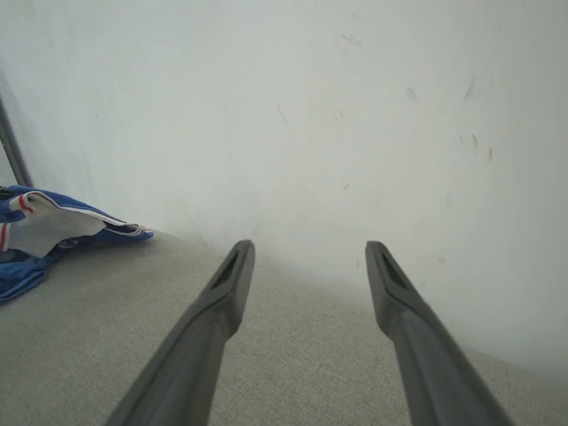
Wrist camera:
What's the depth to the white wall seen at (348, 118)? I need it in centimetres.
roughly 39.4 centimetres
What's the depth to point (32, 112)? I need it in centimetres.
roughly 116.7 centimetres
What's the depth to the garment seen at (5, 248)? I need it in centimetres.
roughly 40.7 centimetres
What's the depth to point (334, 249)? I need it in centimetres.
roughly 49.1 centimetres
What's the depth to point (110, 63)? I need it in centimetres.
roughly 70.9 centimetres
